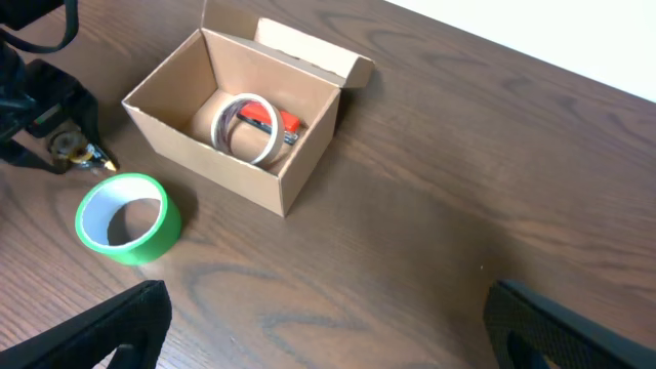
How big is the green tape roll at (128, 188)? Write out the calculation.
Physical size ≈ 9.9 cm
Edge pixels: (100, 183), (154, 259)
Size in pixels = √((154 - 100)² + (259 - 183)²) = 93 px
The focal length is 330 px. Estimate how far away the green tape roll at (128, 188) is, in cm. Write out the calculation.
Depth = focal length × physical size / size in pixels = 330 × 9.9 / 93 = 35.1 cm
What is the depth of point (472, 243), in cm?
40.2
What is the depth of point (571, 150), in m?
0.478
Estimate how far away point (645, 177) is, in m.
0.464
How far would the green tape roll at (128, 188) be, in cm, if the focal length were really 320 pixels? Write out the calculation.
Depth = focal length × physical size / size in pixels = 320 × 9.9 / 93 = 34.1 cm
